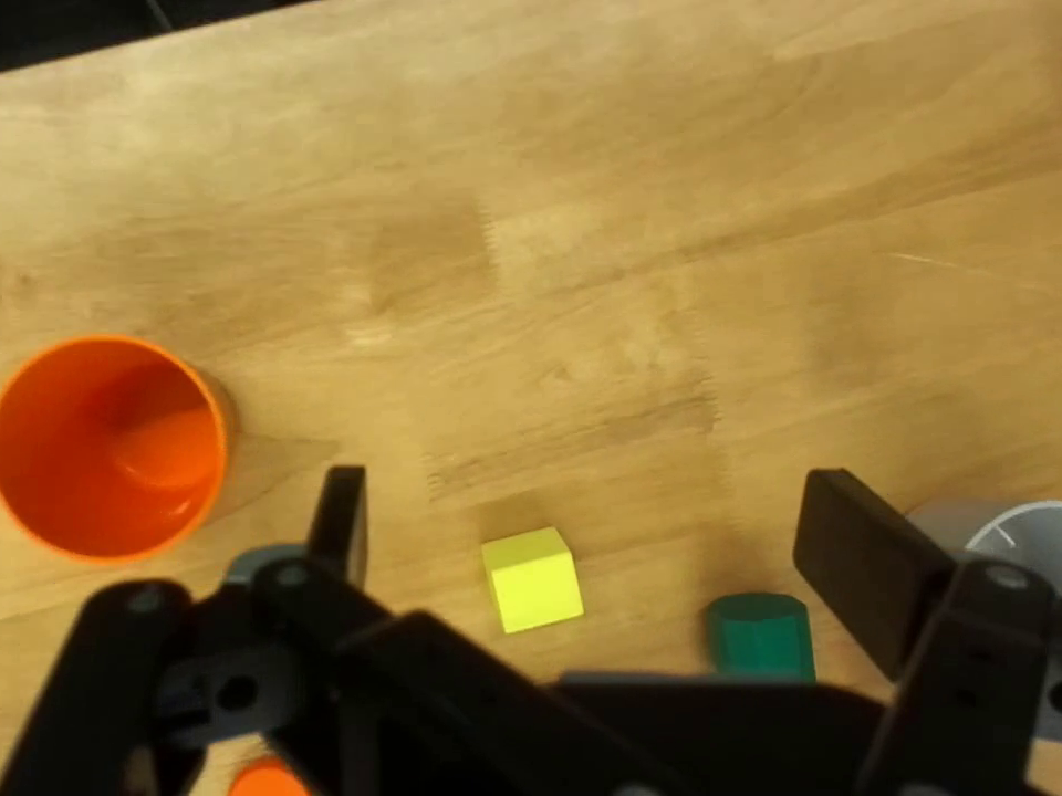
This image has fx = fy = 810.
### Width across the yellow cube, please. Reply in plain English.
Approximately 3.6 cm.

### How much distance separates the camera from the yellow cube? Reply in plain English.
About 33.2 cm from the camera.

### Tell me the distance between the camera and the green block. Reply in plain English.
Somewhere near 33.2 cm.

